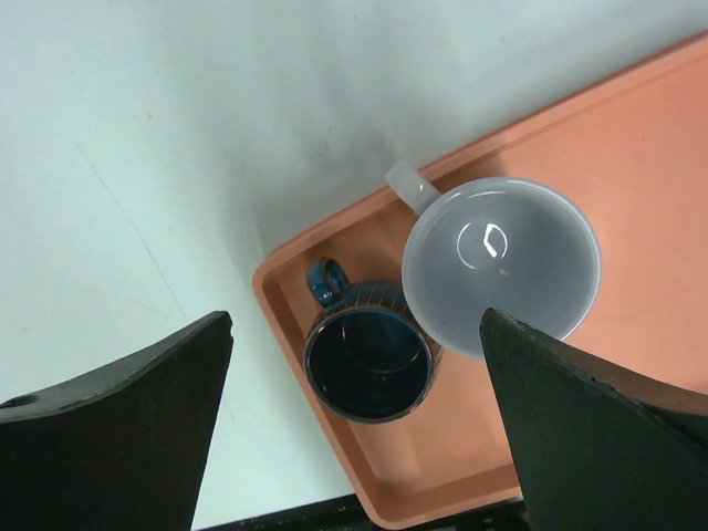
In this frame, does nudging the orange tray located at 621,146 right put more distance between it and the gripper? Return JSON.
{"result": true}
Would you say the dark mug located at 372,360 is to the right of my fingertips? Return JSON.
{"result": true}
For moving the orange tray located at 621,146 to the dark mug located at 372,360, state the direction in the image: up or down. Return JSON.
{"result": "down"}
